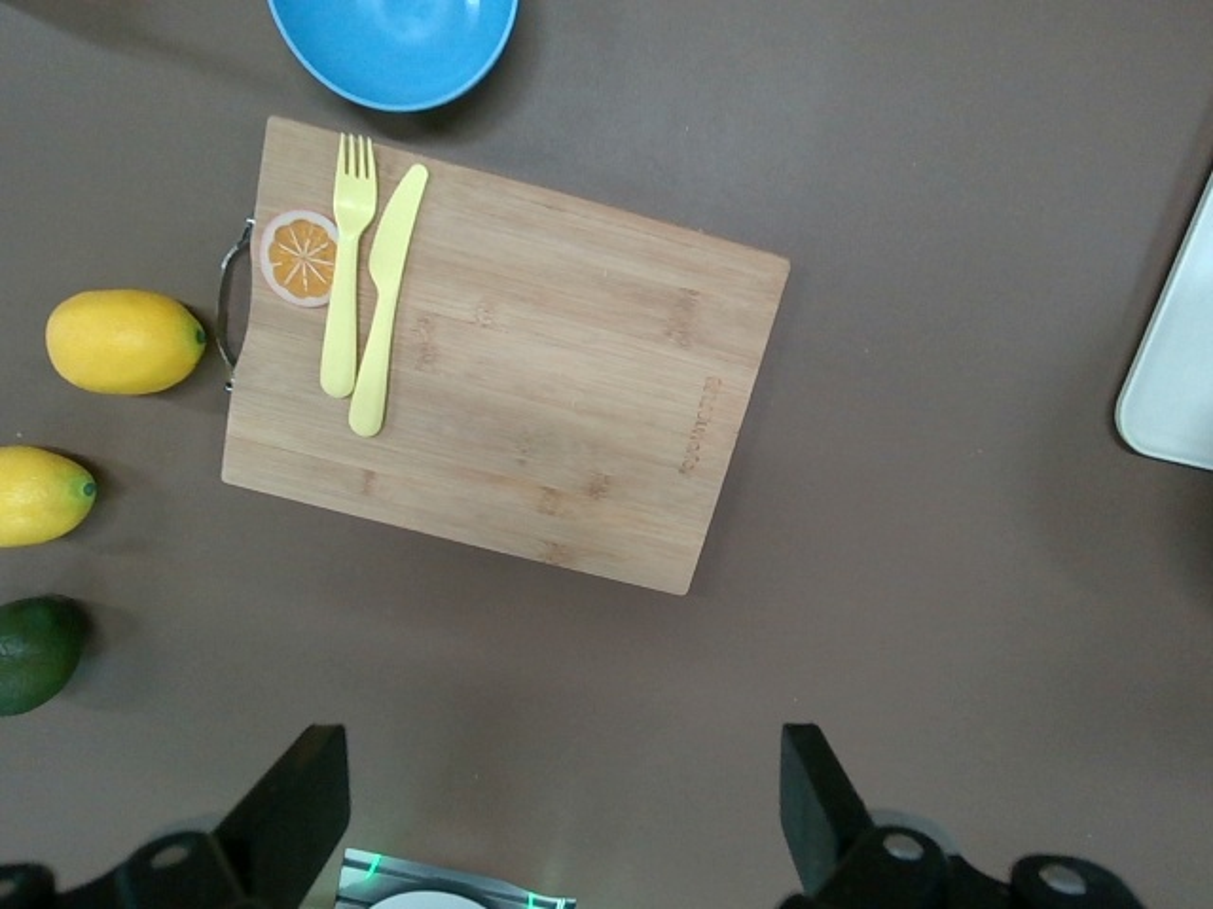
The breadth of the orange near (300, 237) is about 0.05 m.
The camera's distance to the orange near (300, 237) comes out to 0.45 m.
